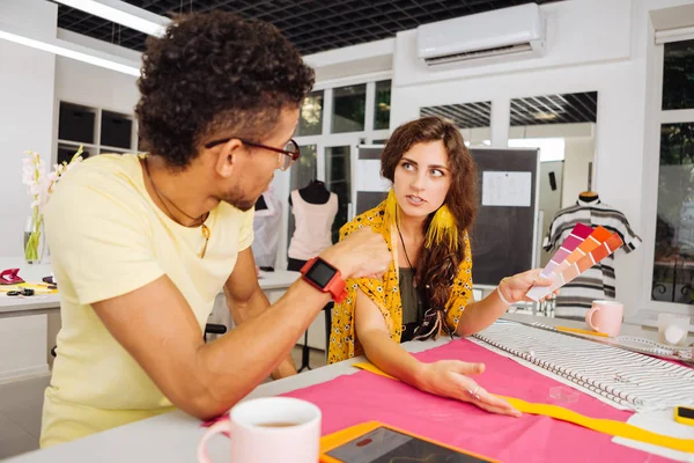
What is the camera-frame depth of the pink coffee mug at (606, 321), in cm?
161.3
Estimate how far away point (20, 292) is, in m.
2.287
